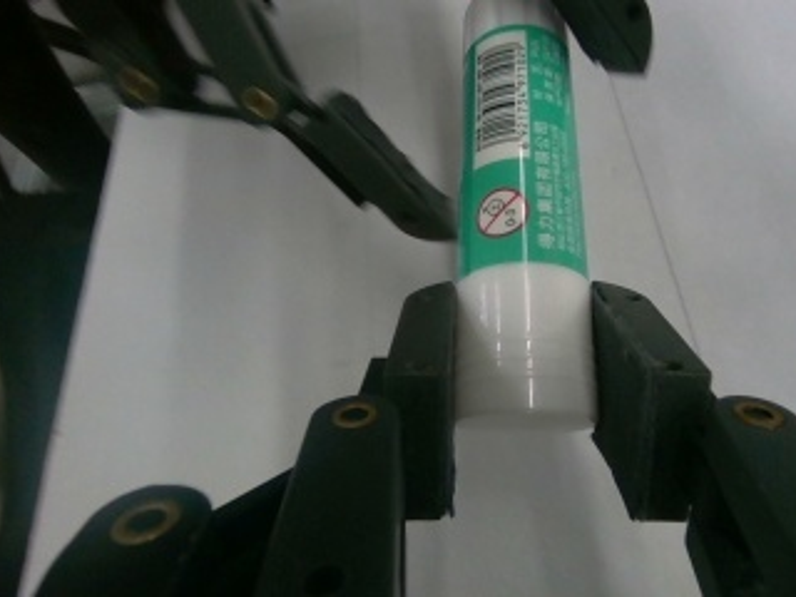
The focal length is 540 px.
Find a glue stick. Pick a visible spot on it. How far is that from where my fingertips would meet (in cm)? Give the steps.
Where the fingertips would meet: at (516, 329), depth ≈ 11.2 cm
Glue stick: at (523, 327), depth ≈ 7.8 cm
Ahead = object depth - fingertip depth = 7.8 - 11.2 = -3.4 cm
Right of the fingertips ≈ -0.2 cm
Down from the fingertips ≈ -0.2 cm
Total distance = sqrt(ahead^2 + right^2 + down^2) = sqrt((-3.4)^2 + (-0.2)^2 + (-0.2)^2) = 3.4 cm
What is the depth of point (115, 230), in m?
0.205
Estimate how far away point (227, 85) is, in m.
0.108
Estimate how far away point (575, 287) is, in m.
0.083
